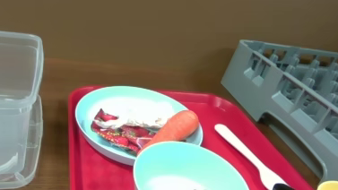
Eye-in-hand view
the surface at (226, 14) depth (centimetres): 63.7
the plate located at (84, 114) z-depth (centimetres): 41.1
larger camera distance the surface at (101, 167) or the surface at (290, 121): surface at (290, 121)
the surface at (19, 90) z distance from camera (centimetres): 41.7
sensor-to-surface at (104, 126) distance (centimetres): 38.0
